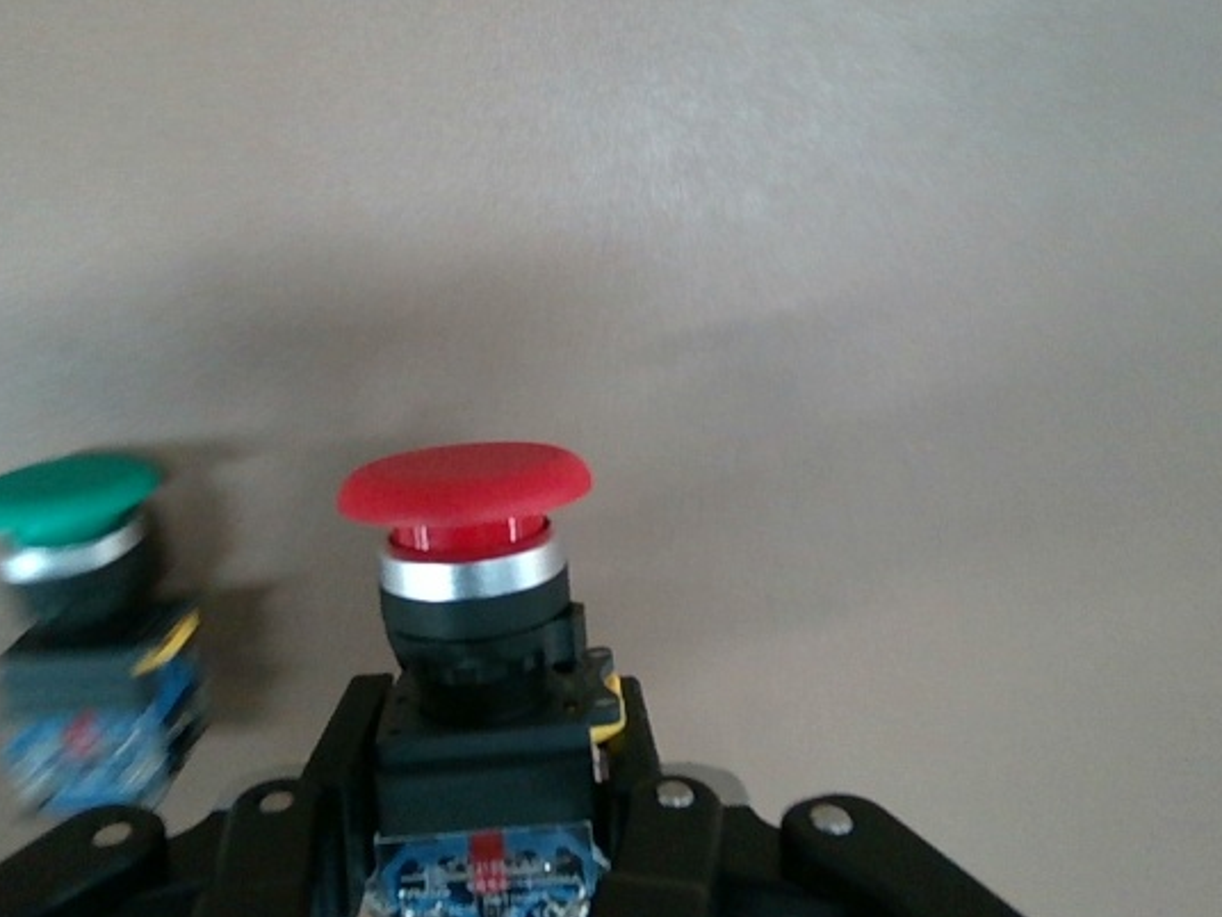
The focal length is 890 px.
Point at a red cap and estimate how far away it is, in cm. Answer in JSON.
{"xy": [466, 482], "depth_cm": 13.7}
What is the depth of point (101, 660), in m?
0.20
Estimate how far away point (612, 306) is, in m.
0.21
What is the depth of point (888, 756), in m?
0.24
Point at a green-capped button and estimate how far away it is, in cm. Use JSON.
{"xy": [69, 534], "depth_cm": 19.7}
